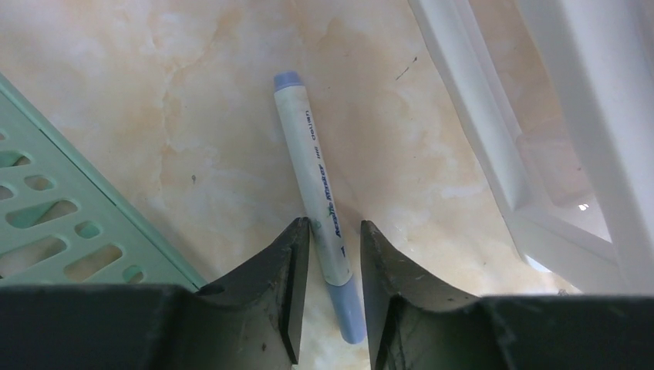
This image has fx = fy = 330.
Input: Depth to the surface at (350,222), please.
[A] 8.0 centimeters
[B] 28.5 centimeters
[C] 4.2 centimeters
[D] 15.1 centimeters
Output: [D] 15.1 centimeters
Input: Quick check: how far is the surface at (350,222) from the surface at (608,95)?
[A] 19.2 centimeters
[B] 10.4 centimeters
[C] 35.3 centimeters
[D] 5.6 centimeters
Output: [B] 10.4 centimeters
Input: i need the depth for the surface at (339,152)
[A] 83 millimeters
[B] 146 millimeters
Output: [B] 146 millimeters
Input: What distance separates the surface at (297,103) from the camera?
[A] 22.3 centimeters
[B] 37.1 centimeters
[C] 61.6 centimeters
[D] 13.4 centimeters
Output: [D] 13.4 centimeters
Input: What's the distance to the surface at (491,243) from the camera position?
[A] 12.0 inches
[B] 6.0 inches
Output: [B] 6.0 inches
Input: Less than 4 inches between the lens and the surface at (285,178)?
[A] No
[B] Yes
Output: [A] No
